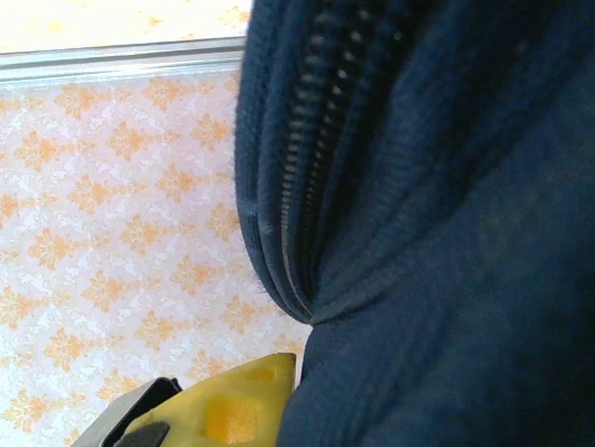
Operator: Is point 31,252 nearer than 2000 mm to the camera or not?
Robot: yes
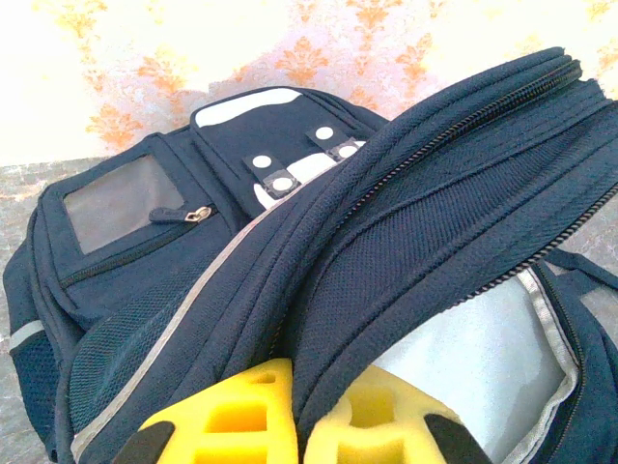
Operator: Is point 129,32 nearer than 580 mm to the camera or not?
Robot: yes
